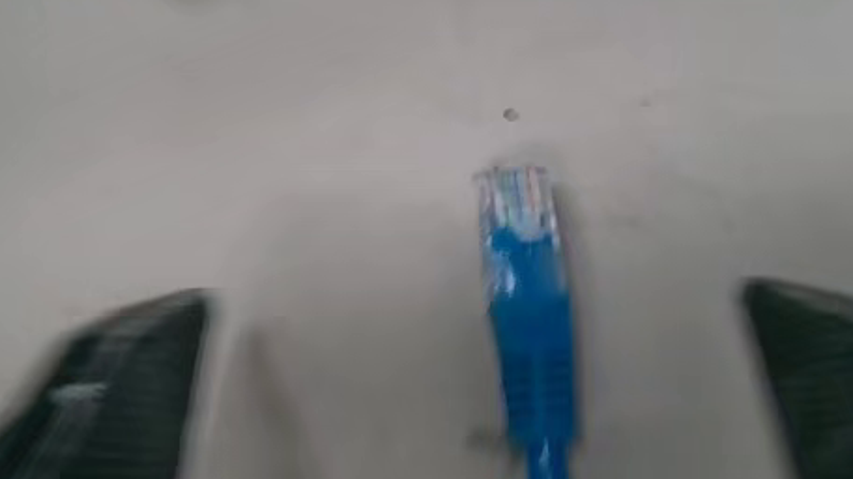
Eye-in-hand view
the plug at [522, 203] - width (cm) ... 1
the plug at [522, 203] z distance from camera (cm) ... 11
longest extent of the plug at [522, 203] (cm) ... 4
